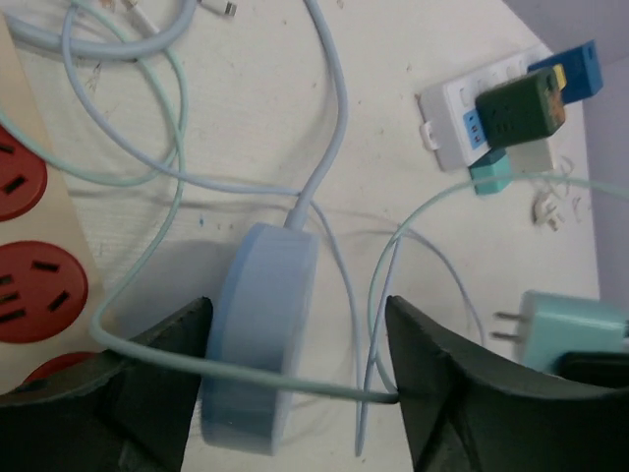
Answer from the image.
Q: Which of the white power strip at <450, 130> or the teal adapter at <557, 324> could the wrist camera touch with a shorter straight move?
A: the teal adapter
Q: Measuring sideways from the teal adapter at <557, 324>, which edge of the frame, left or right, could a ruler reach only in the longest distance?
A: left
Q: Cropping away the upper part of the picture bit by bit, which of the white power strip at <450, 130> or the teal adapter at <557, 324> is the last to remain?
A: the teal adapter
Q: Suppose the white power strip at <450, 130> and the teal adapter at <557, 324> were shifted, keeping their distances from the camera, so it looked straight through both. Which would be at the back, the teal adapter at <557, 324> or the white power strip at <450, 130>?
A: the white power strip
